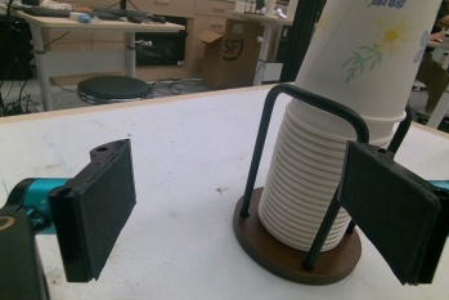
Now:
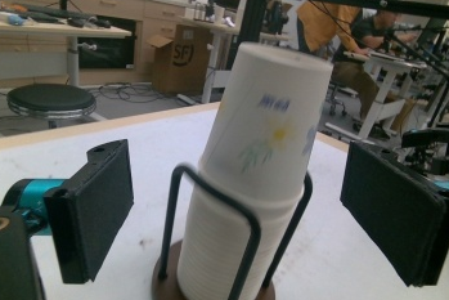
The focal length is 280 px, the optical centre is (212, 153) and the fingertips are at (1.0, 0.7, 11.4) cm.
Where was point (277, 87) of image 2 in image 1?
out of view
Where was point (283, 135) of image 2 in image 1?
[395, 37]
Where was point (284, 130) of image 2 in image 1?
[397, 31]
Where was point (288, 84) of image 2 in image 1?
out of view
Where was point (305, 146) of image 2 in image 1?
[418, 51]
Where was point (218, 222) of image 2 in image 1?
[313, 142]
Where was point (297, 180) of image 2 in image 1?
[404, 94]
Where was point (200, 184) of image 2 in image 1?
[298, 98]
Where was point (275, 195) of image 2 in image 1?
[380, 108]
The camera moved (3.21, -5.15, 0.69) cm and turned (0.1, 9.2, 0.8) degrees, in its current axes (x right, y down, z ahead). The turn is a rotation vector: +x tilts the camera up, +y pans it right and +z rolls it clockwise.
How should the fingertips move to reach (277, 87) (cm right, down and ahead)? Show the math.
In image 1: out of view, so can't triangulate
Depth by eye ≈ 14.5 cm
Right of the camera = (x - centre x) * depth / focal length = (277 - 212) * 14.5 / 280 = 3.4 cm
Down from the camera = (y - centre y) * depth / focal length = (87 - 153) * 14.5 / 280 = -3.4 cm
Offset = (right, down, depth) - fingertips = (3.4, -3.4, 14.5) - (1.0, 0.7, 11.4) = (2.4, -4.1, 3.1) cm
Between the fingers? no
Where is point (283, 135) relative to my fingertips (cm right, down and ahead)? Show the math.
In image 1: (395, 37)
Lens distortion: small
Without the rotation = (395, 37) rotated by (-0.1, -9.2, -0.8) degrees = (335, 45)
Parallax in y = 45 - 135 = -90 px
Pixels from centre = 45 - 153 = -108 px
Depth = (focal length * move down - pixels from centre * move ahead) / parallax = (280 * (-5.15) - (-108) * 0.69) / (-90) = (-1442 - (-74.52)) / (-90) = -1367.48 / (-90) = 15.2 cm
Right of the camera = (x - centre x) * depth / focal length = (283 - 212) * 15.2 / 280 = 3.9 cm
Down from the camera = (y - centre y) * depth / focal length = (135 - 153) * 15.2 / 280 = -1.0 cm
Offset = (right, down, depth) - fingertips = (3.9, -1.0, 15.2) - (1.0, 0.7, 11.4) = (2.9, -1.7, 3.8) cm
Between the fingers? no
